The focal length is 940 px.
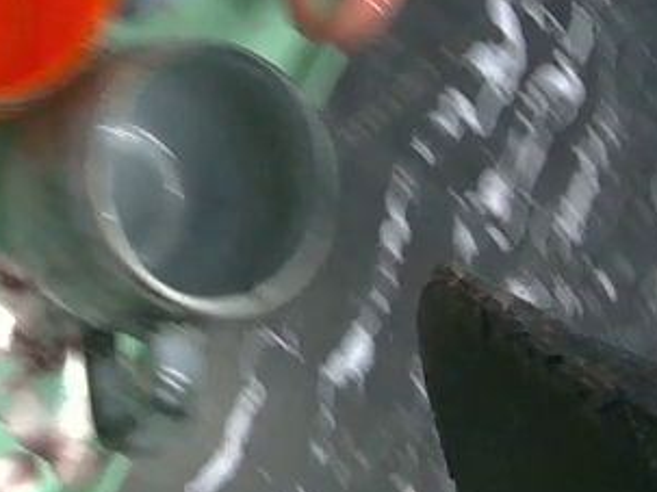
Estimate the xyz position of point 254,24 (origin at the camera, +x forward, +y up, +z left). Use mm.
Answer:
(381, 91, 30)

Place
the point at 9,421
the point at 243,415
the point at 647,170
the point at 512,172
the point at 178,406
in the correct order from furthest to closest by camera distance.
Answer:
the point at 647,170
the point at 512,172
the point at 243,415
the point at 9,421
the point at 178,406

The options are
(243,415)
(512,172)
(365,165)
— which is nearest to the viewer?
(243,415)

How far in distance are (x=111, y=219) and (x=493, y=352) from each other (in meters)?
0.148

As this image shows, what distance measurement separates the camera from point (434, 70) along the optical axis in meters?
0.442

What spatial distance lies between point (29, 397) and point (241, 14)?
0.569 feet

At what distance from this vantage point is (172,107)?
302mm

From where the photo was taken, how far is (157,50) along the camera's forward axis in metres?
0.262

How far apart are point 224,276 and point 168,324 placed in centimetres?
3.0

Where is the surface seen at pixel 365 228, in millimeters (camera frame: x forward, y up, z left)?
(413, 8, -14)

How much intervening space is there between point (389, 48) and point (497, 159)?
76mm

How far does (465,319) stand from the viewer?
13.4 cm

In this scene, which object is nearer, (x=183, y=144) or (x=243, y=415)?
(x=183, y=144)

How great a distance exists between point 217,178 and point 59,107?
3.08 inches

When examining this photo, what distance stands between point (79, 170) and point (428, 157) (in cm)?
21.8

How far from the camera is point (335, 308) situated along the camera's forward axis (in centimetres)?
40.2

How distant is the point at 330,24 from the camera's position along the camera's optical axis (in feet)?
1.042

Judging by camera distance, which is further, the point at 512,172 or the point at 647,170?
the point at 647,170

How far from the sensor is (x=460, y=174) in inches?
17.54

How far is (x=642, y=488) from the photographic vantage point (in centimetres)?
9.1

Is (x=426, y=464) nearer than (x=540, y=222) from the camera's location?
Yes

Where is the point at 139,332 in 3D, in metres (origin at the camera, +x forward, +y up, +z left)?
(0.276, -0.026, 0.056)

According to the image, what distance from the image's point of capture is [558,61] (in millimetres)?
488
